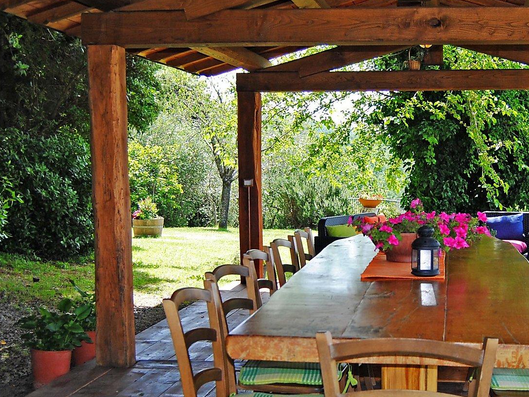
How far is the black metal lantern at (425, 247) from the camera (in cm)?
374.0
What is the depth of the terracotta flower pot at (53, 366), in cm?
469.9
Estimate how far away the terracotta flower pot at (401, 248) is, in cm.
423.8
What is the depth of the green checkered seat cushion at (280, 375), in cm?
313.3
